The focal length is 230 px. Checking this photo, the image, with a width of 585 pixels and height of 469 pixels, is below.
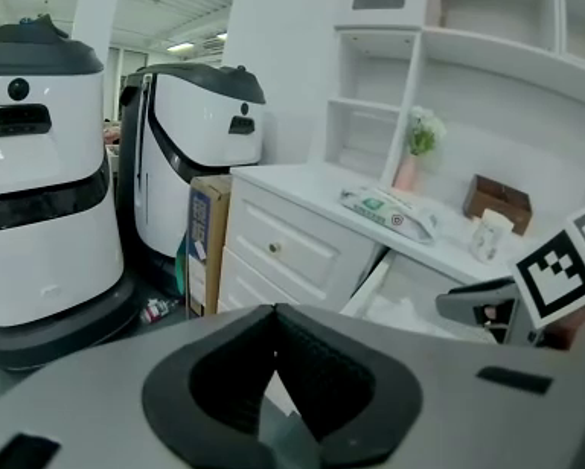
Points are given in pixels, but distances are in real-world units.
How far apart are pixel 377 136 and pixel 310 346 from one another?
3.135ft

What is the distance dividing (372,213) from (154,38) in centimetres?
568.1

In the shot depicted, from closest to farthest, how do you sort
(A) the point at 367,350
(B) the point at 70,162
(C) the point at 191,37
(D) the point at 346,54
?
(A) the point at 367,350 → (B) the point at 70,162 → (D) the point at 346,54 → (C) the point at 191,37

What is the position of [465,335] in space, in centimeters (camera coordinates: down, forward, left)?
(18.8, 35.3, -30.6)

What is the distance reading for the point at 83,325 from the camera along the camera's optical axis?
23.39 inches

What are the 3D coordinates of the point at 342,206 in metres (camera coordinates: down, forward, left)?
(-0.056, 0.463, -0.102)

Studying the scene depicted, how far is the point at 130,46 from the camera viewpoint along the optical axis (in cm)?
318.7

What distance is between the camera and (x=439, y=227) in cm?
39.4

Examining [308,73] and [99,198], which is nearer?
[99,198]

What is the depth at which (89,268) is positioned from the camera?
601mm

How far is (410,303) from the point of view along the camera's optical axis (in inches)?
16.91

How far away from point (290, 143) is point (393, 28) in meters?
0.729

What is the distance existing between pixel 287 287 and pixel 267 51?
127.6 centimetres

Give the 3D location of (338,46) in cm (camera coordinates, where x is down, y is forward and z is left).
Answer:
(-64.0, 62.8, -17.4)

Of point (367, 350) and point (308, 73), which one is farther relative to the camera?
point (308, 73)

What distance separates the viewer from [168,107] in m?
0.719

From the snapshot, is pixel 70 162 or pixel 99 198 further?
pixel 99 198

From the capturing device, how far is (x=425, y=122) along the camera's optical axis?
1.986 feet

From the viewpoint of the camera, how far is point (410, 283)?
0.431 meters

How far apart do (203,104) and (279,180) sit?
1.626ft

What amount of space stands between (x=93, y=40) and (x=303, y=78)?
114.1 cm

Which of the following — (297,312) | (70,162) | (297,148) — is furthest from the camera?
(297,148)

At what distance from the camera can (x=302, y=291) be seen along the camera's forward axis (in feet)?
1.706
